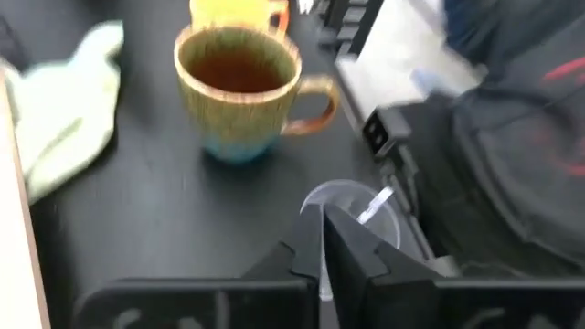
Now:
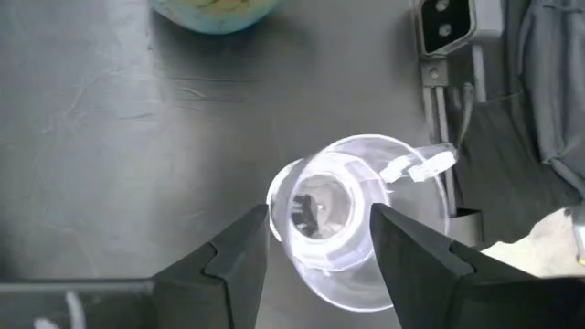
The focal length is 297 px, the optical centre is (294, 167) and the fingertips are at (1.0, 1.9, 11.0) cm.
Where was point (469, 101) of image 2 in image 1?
[409, 177]
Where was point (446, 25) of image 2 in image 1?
[379, 136]
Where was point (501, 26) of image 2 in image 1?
[407, 130]
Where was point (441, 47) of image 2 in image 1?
[378, 150]
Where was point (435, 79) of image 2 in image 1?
[385, 170]
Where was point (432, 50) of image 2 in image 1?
[376, 153]
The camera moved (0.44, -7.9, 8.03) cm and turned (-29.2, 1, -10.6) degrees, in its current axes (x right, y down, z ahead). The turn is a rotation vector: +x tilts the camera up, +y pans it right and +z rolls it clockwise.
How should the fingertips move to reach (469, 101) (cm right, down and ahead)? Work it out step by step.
Match in image 1: (409, 177)
Lens distortion: small
Corrected for the turn = (409, 177) rotated by (29.2, -1, 10.6) degrees = (425, 40)
Shift in y = 40 - 101 = -61 px
Pixels from centre = 40 - 167 = -127 px
Depth = (focal length * move down - pixels from centre * move ahead) / shift = (297 * (-7.9) - (-127) * 8.03) / (-61) = (-2346.3 - (-1019.81)) / (-61) = -1326.49 / (-61) = 21.7 cm
Right of the camera = (x - centre x) * depth / focal length = (469 - 294) * 21.7 / 297 = 12.8 cm
Down from the camera = (y - centre y) * depth / focal length = (101 - 167) * 21.7 / 297 = -4.8 cm
From the fingertips = (right, down, depth) - fingertips = (12.8, -4.8, 21.7) - (1.0, 1.9, 11.0) = (11.8, -6.7, 10.7) cm
Would the fingertips close on that exact spot? no
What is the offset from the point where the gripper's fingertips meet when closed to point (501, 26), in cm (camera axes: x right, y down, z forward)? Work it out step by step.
Match in image 1: (407, 130)
Lens distortion: small
Corrected for the turn = (407, 130) rotated by (29.2, -1, 10.6) degrees = (445, -20)
Shift in x = 445 - 501 = -56 px
Pixels from centre = 445 - 294 = 151 px
Depth = (focal length * move right - pixels from centre * move ahead) / shift = (297 * 0.44 - 151 * 8.03) / (-56) = (130.68 - 1212.53) / (-56) = -1081.85 / (-56) = 19.3 cm
Right of the camera ≈ 13.6 cm
Down from the camera ≈ -9.3 cm
From the fingertips = (right, down, depth) - fingertips = (13.6, -9.3, 19.3) - (1.0, 1.9, 11.0) = (12.6, -11.2, 8.3) cm
Would the fingertips close on that exact spot? no
